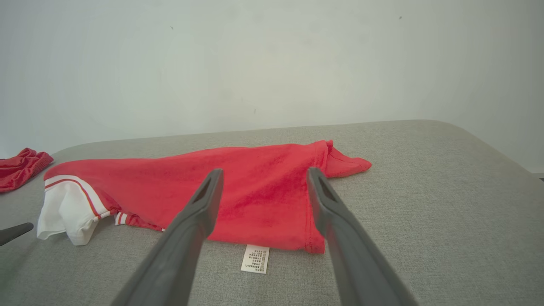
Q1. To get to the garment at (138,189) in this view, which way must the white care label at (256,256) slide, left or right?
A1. left

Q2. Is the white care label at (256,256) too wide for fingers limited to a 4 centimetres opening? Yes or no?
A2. no

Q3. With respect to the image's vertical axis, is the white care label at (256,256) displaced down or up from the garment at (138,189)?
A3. down

